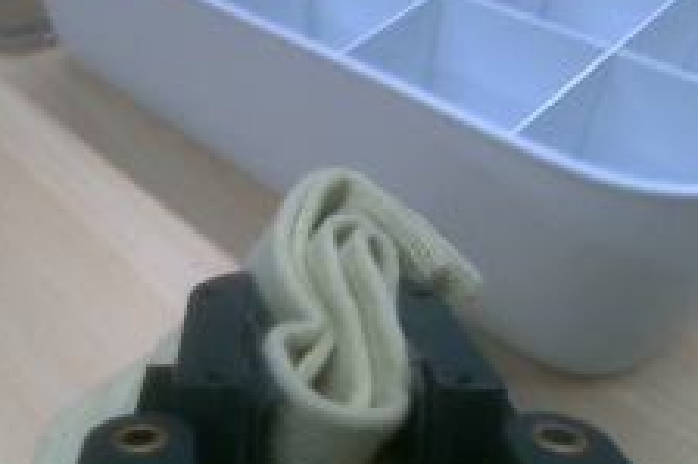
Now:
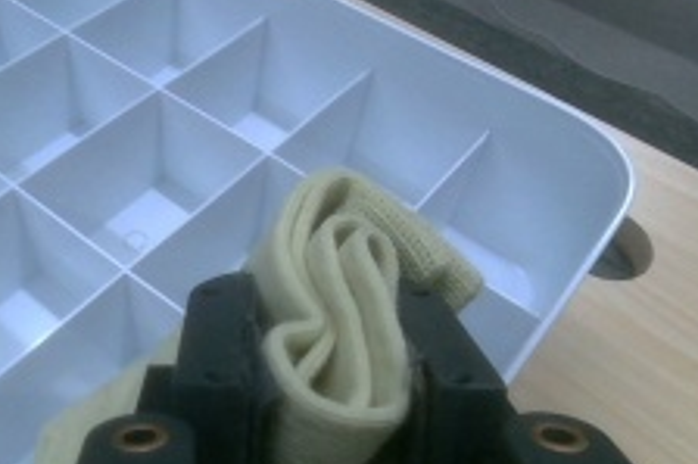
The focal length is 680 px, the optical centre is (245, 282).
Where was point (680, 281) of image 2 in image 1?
out of view
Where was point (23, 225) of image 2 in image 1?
out of view
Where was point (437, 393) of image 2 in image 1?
on the gripper
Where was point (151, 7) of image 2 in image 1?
out of view
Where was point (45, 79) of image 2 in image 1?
out of view
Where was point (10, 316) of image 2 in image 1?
hidden
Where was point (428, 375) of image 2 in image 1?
on the gripper
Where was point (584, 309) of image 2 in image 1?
out of view
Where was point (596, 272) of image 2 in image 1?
out of view
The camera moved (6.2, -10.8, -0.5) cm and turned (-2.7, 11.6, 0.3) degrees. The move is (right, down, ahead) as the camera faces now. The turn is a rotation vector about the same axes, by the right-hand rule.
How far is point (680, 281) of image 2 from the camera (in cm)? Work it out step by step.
In image 1: out of view, so can't triangulate
Depth by eye: about 31.7 cm
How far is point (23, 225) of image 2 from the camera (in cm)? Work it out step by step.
In image 1: out of view, so can't triangulate
Depth by eye: about 27.4 cm
